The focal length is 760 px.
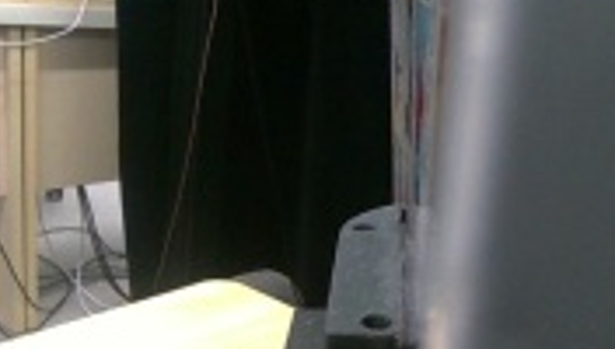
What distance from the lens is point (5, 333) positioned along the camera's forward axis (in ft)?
5.67

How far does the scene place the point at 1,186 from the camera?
1.63 metres

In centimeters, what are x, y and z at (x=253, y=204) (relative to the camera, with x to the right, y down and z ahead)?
(-11.3, 6.7, 168.6)

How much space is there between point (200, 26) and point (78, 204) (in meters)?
0.66

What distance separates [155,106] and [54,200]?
26.95 inches

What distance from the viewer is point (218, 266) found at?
66.04 inches

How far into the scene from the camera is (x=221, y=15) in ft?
4.91

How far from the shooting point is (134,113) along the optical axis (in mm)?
1508

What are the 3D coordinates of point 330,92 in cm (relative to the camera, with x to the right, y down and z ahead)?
(5.2, -16.8, 158.3)

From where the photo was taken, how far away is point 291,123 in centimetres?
165.5

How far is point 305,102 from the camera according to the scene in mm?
1648

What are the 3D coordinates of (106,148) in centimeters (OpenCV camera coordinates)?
(-44.6, -5.6, 177.9)

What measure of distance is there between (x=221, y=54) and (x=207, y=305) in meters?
0.97

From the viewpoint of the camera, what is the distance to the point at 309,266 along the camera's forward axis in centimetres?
170.6

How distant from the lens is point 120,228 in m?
2.00
